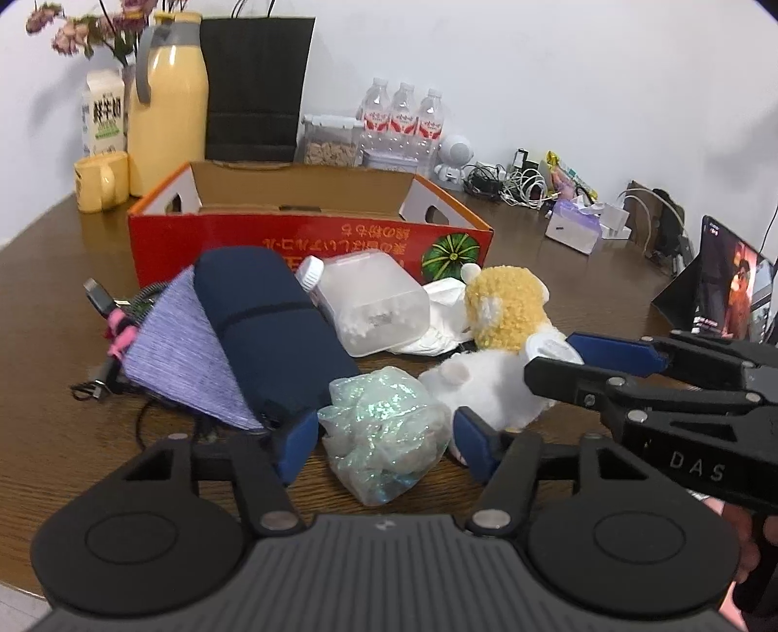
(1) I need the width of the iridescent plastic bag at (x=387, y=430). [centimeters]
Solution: For the iridescent plastic bag at (x=387, y=430), the width is 6.2 centimeters.
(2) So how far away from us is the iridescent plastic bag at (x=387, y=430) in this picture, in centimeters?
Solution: The iridescent plastic bag at (x=387, y=430) appears at a camera distance of 15.2 centimeters.
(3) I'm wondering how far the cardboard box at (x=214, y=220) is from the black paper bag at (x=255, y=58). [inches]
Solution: The distance separating the black paper bag at (x=255, y=58) and the cardboard box at (x=214, y=220) is roughly 18.9 inches.
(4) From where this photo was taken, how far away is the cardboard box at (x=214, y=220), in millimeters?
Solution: The distance from the camera to the cardboard box at (x=214, y=220) is 245 millimeters.
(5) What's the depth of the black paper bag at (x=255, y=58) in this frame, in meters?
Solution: The black paper bag at (x=255, y=58) sits 0.489 meters from the camera.
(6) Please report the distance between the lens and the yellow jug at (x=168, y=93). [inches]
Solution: Seen from the camera, the yellow jug at (x=168, y=93) lies at a depth of 14.9 inches.
